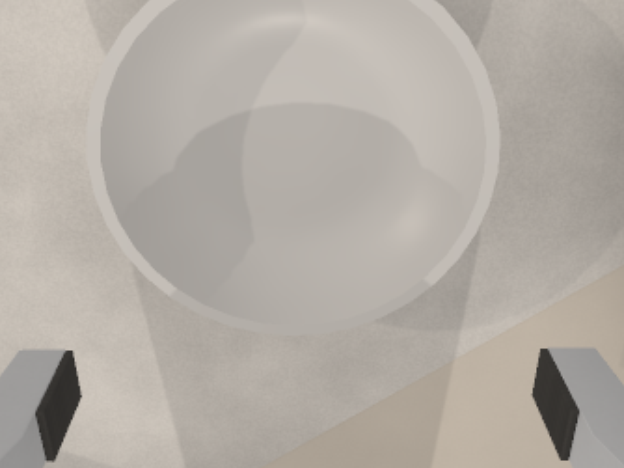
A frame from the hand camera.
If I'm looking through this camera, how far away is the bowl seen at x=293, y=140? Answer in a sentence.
I'd say 166 mm.
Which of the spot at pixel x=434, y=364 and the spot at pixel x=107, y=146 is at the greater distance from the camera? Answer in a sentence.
My answer is the spot at pixel x=434, y=364.
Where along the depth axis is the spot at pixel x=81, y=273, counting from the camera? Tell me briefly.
Roughly 187 mm from the viewpoint.
